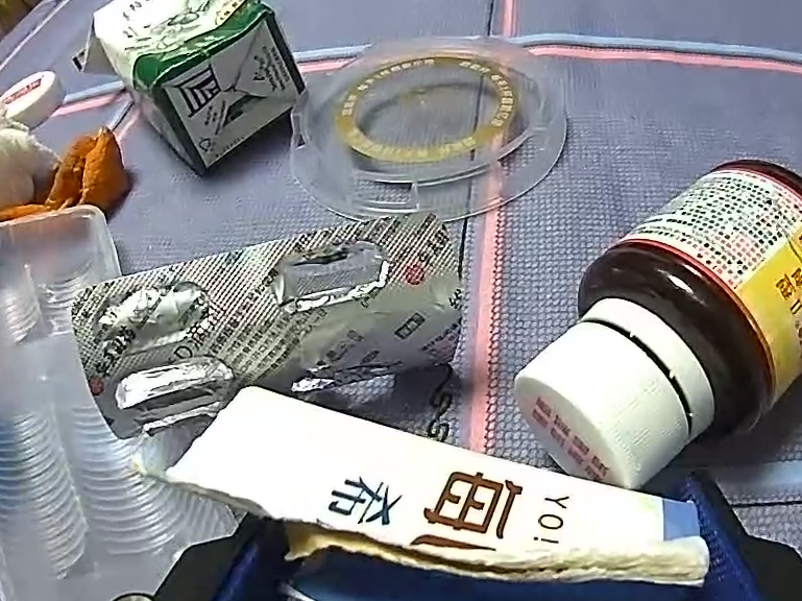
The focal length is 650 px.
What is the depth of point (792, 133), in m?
0.19
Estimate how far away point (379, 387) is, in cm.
14.1
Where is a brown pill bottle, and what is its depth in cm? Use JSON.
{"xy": [720, 297], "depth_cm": 10.0}
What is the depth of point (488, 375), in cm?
14.3
